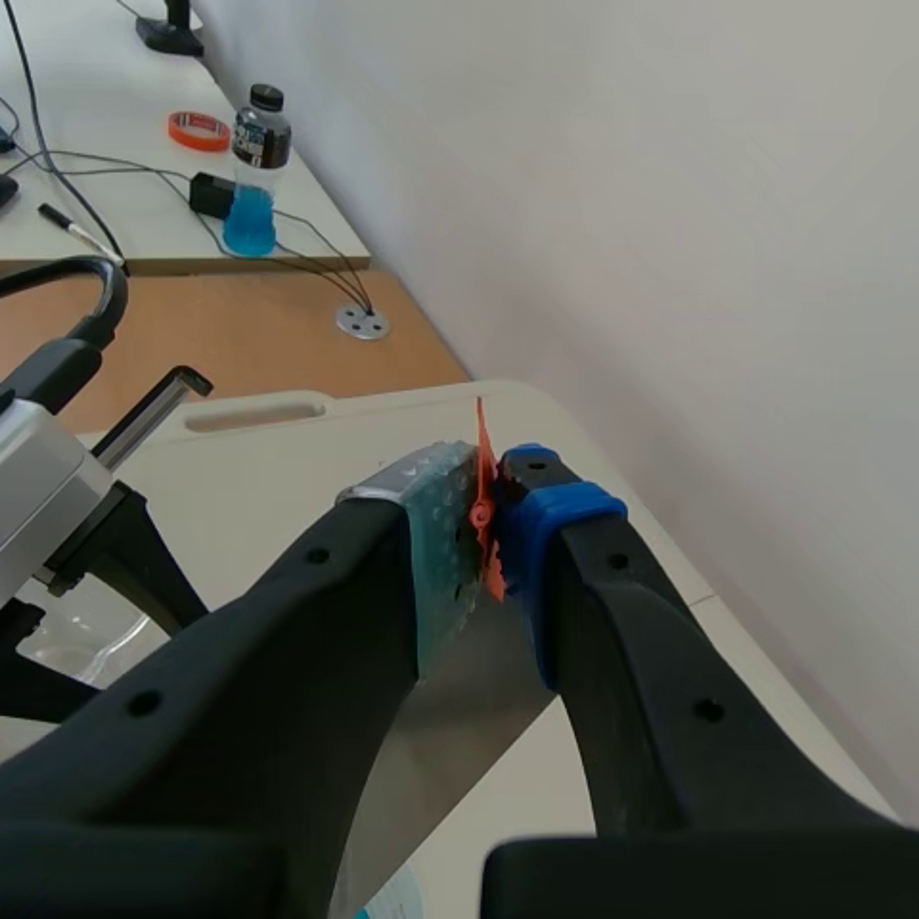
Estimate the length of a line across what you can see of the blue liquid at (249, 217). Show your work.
Actual span ≈ 9.1 cm
Edge pixels: (249, 186), (249, 255)
Span in pixels = 255 - 186 = 69 px
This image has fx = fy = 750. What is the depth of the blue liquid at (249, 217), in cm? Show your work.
Depth = focal length × actual span / span in pixels = 750 × 9.1 / 69 = 98.9 cm
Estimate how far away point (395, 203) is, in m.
1.107
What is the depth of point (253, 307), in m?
0.970
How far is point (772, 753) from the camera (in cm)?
6.2
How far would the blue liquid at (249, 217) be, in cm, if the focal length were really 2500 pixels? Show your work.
Depth = focal length × actual span / span in pixels = 2500 × 9.1 / 69 = 329.7 cm
